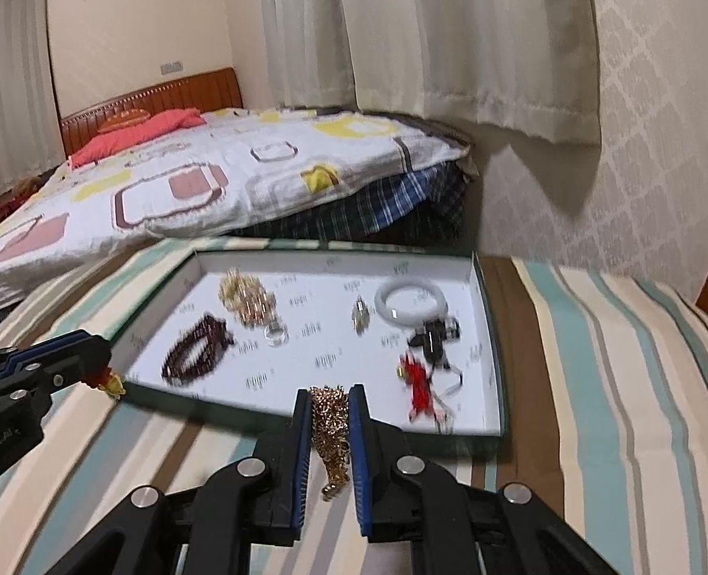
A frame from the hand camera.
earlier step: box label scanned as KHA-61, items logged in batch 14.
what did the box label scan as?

KHA-61

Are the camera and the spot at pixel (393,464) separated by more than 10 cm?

no

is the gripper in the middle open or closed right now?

it's mostly closed, pinching a gold chain-like piece between its jaws.

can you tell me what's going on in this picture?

a robot gripper is holding a shiny piece of jewelry in front of a shallow box of trinkets on a striped cloth, with a bed and curtains behind.

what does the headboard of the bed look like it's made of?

brown wood

